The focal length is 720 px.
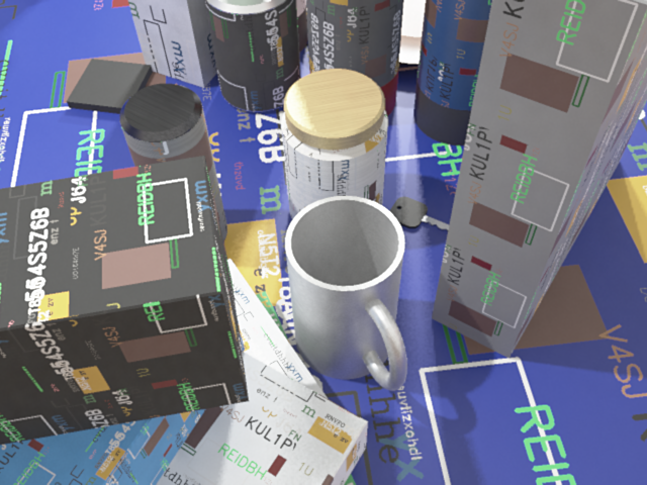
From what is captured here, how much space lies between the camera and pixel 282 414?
38.3 cm

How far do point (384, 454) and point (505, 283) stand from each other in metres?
0.13

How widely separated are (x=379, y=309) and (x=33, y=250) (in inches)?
7.78

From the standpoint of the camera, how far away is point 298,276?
1.324ft

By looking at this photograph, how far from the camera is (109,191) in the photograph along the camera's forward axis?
28.5 cm

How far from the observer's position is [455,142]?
0.60 metres

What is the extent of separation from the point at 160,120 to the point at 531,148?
223 mm

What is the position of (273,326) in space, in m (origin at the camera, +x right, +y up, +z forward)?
(-0.032, -0.054, 0.460)

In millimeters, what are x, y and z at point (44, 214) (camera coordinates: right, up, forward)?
(-110, 11, 279)

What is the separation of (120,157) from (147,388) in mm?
350

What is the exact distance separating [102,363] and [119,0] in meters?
0.57

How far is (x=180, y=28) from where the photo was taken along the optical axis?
24.08 inches

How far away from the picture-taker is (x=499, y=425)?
18.08 inches

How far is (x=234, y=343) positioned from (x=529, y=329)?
0.28m

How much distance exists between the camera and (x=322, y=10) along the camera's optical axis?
536 mm

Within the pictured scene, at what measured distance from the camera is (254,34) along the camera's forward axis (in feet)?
1.86

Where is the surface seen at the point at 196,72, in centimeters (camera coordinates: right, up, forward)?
(-11.5, 15.5, 64.5)

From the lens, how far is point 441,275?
0.46 metres
